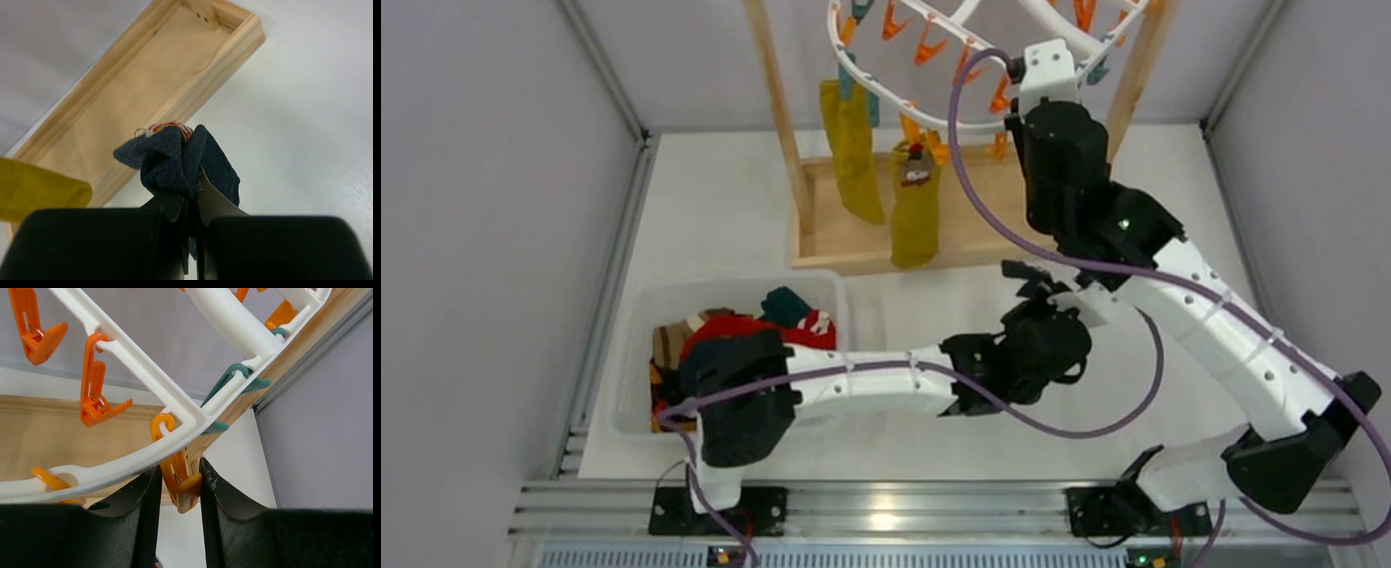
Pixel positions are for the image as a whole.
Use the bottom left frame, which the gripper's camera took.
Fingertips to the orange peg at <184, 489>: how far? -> Around 0.027 meters, I'd say.
